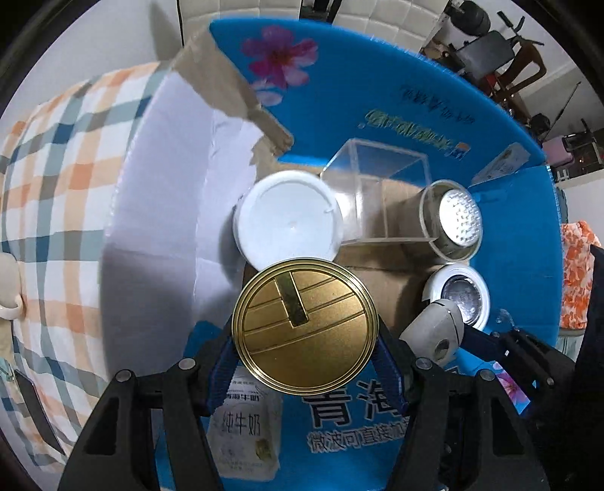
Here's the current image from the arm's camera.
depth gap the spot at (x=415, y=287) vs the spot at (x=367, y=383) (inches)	2.3
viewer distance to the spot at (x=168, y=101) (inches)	3.0
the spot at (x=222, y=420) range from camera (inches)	3.9
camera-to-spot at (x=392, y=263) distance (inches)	7.8
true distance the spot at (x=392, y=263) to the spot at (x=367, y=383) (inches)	4.2
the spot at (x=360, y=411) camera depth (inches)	4.8
